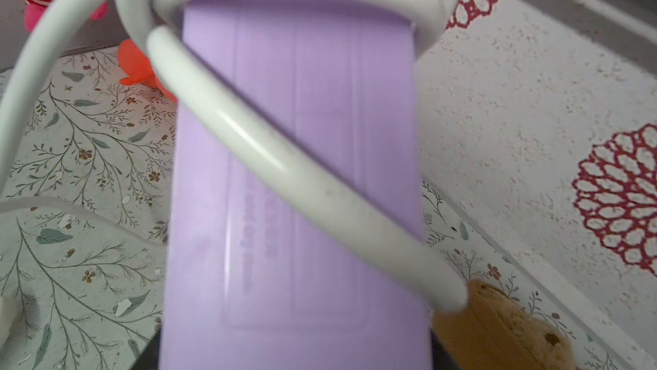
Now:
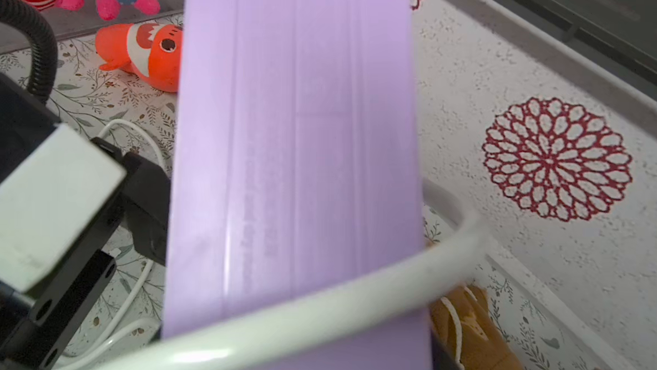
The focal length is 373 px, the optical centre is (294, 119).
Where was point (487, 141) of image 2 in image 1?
[580, 176]
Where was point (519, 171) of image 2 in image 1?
[625, 216]
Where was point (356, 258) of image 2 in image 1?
moved
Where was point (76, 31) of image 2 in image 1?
[99, 43]
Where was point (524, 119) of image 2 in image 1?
[634, 151]
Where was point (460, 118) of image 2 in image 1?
[543, 147]
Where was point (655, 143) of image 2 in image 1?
out of view
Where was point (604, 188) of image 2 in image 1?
out of view
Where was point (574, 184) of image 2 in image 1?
out of view
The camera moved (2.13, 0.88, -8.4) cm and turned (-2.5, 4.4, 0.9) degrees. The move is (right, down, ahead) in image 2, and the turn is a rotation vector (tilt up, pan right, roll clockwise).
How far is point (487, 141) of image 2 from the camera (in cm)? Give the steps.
Match in image 1: (580, 176)
Lens distortion: small
With the camera's turn undone = (580, 176) rotated by (2.5, -4.4, -0.9) degrees = (536, 153)
Shift in x = 536 - 487 = 49 px
Pixels from centre = 536 - 294 = 242 px
Depth = (focal length · move right - pixels from centre · move ahead) / shift = (373 · 2.13 - 242 · (-8.4)) / 49 = (794.49 - (-2032.8)) / 49 = 2827.29 / 49 = 57.7 cm
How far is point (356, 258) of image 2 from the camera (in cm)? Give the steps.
Match in image 1: it moved, so can't triangulate
Depth by eye ≈ 7.7 cm
